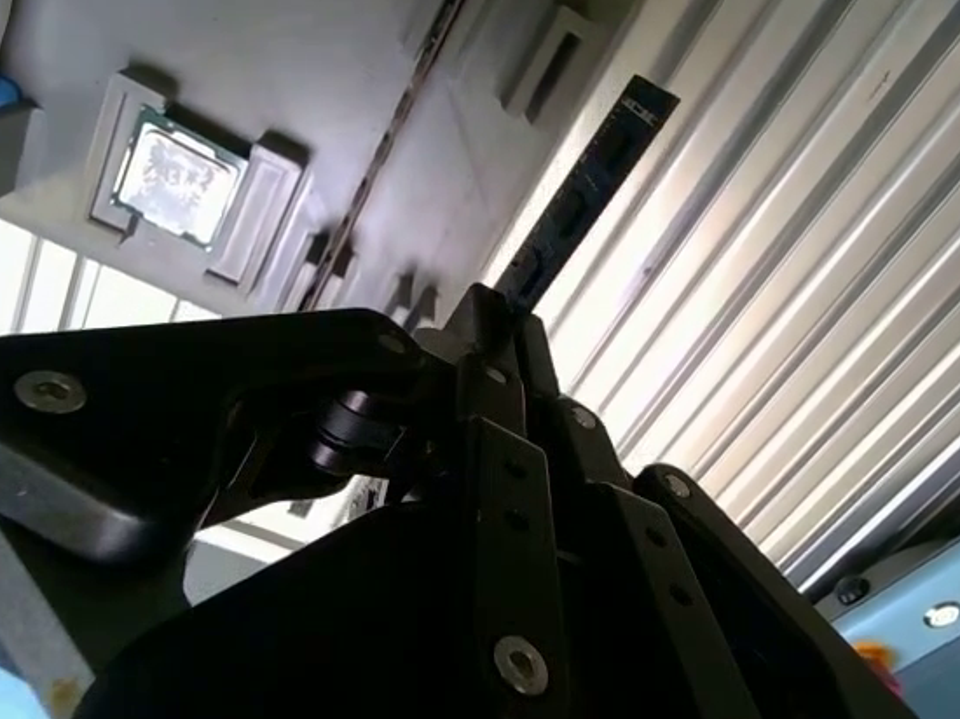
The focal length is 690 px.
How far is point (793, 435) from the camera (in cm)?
31.5
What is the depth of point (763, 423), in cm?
31.0
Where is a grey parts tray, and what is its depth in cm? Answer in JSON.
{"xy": [266, 27], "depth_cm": 21.9}
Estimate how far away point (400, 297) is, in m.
0.27
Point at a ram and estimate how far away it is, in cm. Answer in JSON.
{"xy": [587, 199], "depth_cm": 13.6}
